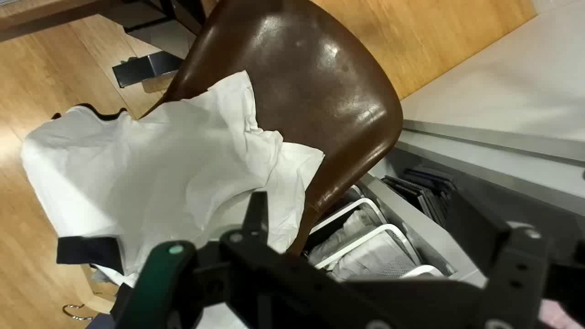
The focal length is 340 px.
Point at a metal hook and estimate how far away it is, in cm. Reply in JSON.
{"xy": [70, 305], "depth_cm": 141.6}
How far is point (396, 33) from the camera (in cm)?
125.2
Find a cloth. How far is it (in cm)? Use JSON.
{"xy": [147, 181], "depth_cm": 54.7}
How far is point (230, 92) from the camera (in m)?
0.819
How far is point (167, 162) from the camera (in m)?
0.597
